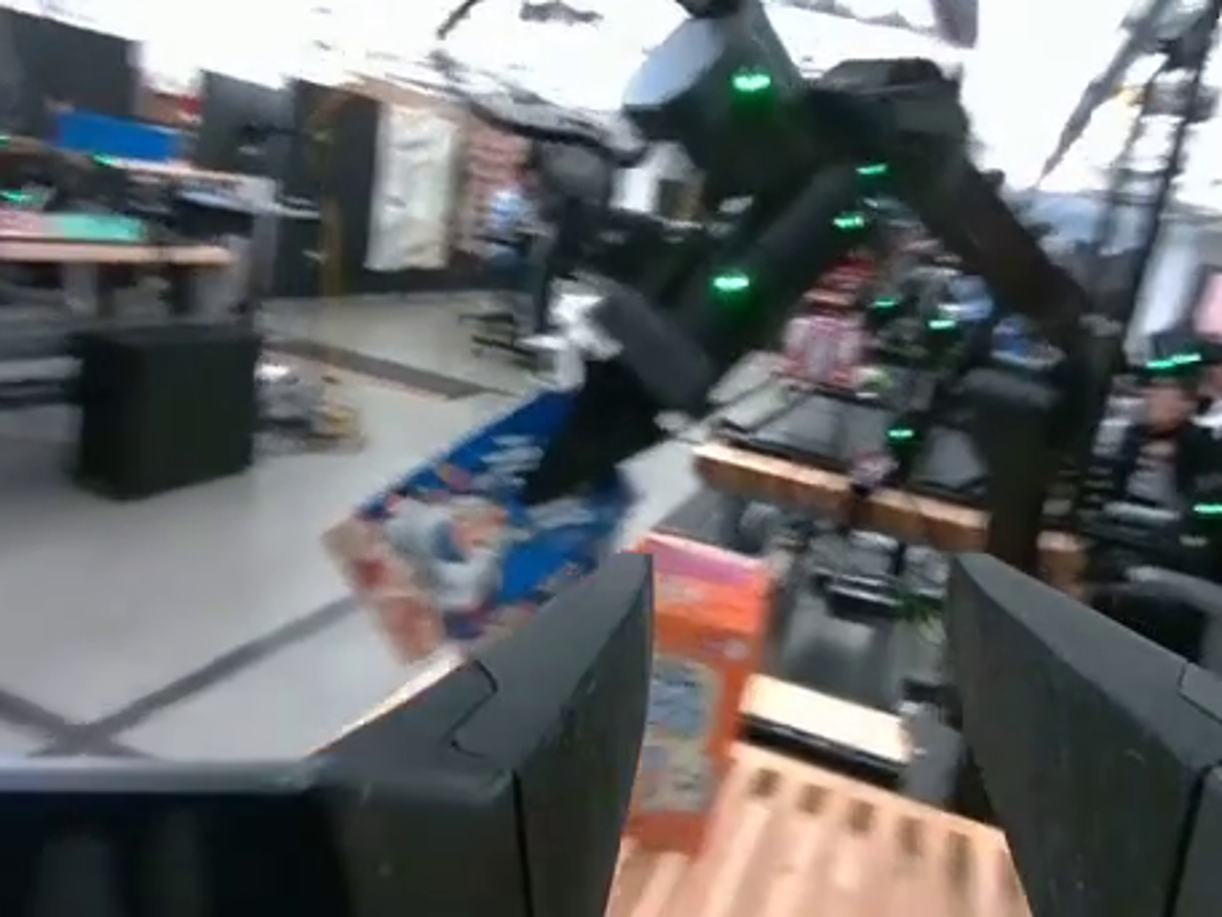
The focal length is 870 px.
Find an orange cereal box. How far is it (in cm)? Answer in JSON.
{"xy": [712, 581], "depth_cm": 42.5}
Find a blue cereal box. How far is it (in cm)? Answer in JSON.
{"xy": [455, 557], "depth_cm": 39.5}
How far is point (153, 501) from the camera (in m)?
3.076
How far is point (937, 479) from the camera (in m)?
1.871
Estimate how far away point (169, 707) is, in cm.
200.6
